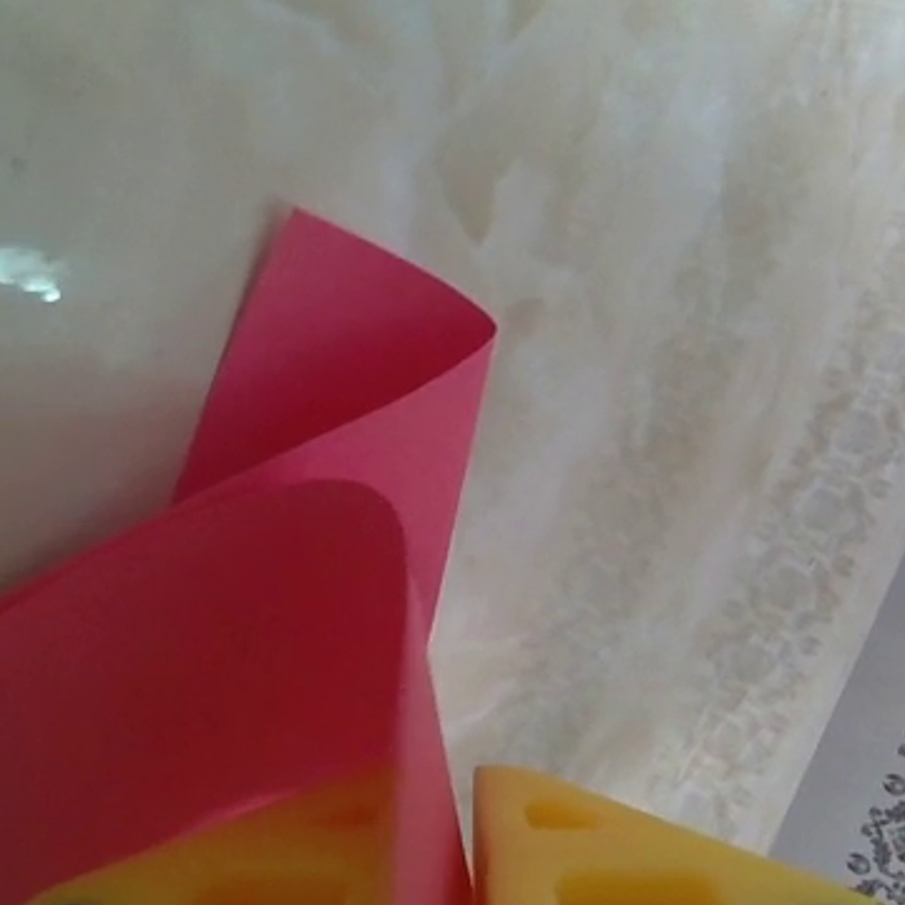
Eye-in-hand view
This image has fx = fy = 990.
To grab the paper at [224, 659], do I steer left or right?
left
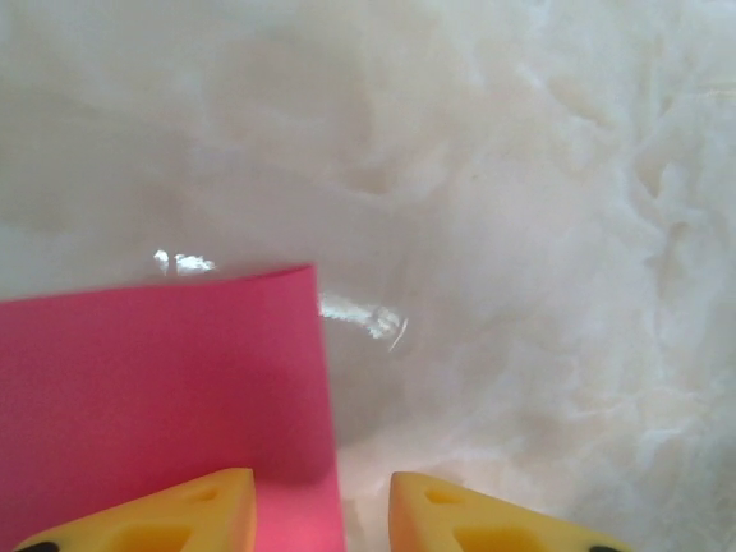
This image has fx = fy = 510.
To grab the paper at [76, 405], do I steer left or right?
left
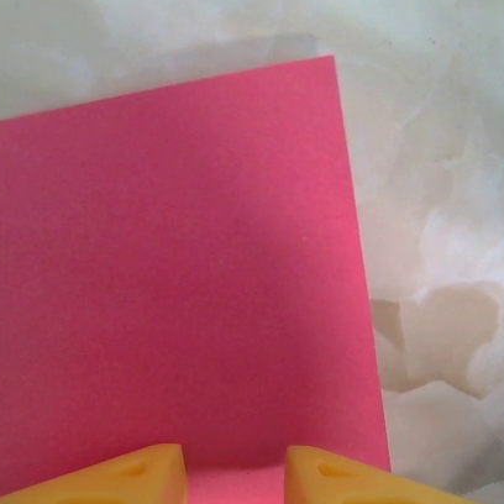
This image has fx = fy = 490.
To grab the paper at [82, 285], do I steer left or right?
left
